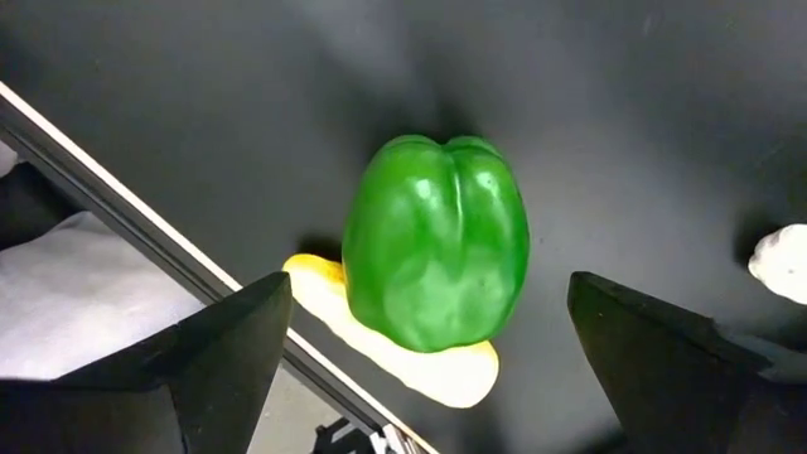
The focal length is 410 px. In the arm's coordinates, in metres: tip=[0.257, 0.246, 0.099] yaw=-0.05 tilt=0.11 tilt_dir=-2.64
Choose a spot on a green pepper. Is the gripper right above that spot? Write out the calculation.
Green pepper: at (436, 242)
Where the gripper would land: (443, 240)
Gap right in the image ≈ -0.002 m
Gap up in the image ≈ -0.001 m
Image right, in the arm's axes = (cos(yaw), sin(yaw)) = (cos(-0.05), sin(-0.05)) = (0.999, -0.050)
Image up, in the arm's axes = (-sin(yaw), cos(yaw)) = (0.050, 0.999)
Move = gap right × image right + gap up × image up = -0.002 × (0.999, -0.050) + (-0.001) × (0.050, 0.999) = (-0.002, -0.001) m
Target = tip + move = (0.257, 0.246) + (-0.002, -0.001) = (0.255, 0.245) m
Distance to move = √((-0.002)² + (-0.001)²) = 0.002 m
Lined up (within 0.02 m)? 0.002 < 0.02, so yes
